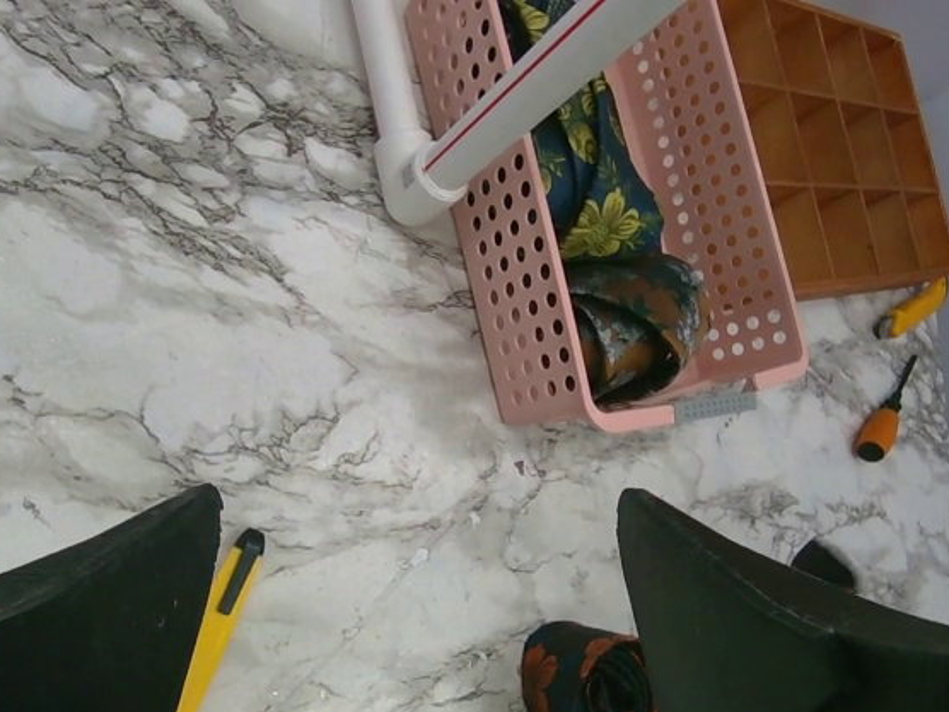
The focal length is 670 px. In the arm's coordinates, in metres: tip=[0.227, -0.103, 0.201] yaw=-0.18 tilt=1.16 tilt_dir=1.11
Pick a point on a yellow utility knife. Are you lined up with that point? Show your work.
Yellow utility knife: pixel (239, 572)
Where the gripper would land, going straight down: (215, 530)
Offset right in the image: about 0.008 m
Offset up in the image: about -0.019 m
Image right, in the arm's axes = (cos(yaw), sin(yaw)) = (cos(-0.18), sin(-0.18)) = (0.984, -0.179)
Image up, in the arm's axes = (-sin(yaw), cos(yaw)) = (0.179, 0.984)
Move = offset right * image right + offset up * image up = 0.008 * (0.984, -0.179) + (-0.019) * (0.179, 0.984) = (0.004, -0.020) m
New position = tip + move = (0.227, -0.103) + (0.004, -0.020) = (0.231, -0.123) m
Distance to move = sqrt(0.004^2 + (-0.020)^2) = 0.02040 m
Lined up (within 0.02 m)? 0.02040 >= 0.02, so no
